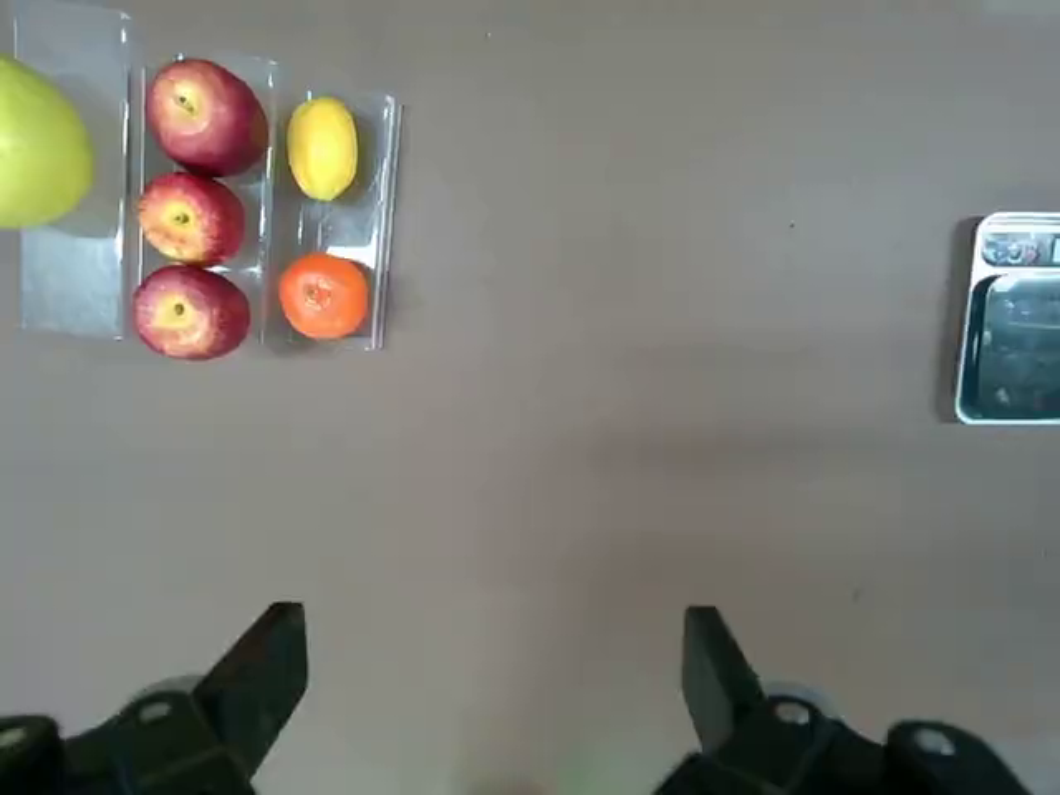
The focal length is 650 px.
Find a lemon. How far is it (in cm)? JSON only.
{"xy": [322, 131], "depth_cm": 52.6}
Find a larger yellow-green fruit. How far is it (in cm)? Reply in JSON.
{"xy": [45, 148], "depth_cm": 40.8}
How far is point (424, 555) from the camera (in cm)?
67.3
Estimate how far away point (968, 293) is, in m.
0.619
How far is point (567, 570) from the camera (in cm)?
67.8
